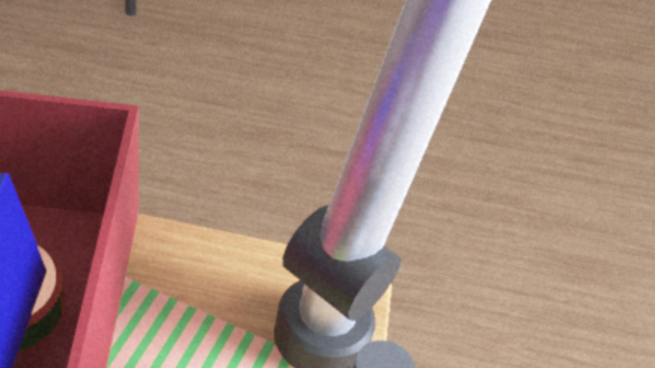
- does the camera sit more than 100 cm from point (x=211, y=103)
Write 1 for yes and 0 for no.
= 1
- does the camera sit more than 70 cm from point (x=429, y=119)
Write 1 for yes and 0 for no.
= 0
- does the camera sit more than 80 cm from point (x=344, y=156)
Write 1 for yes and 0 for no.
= 1
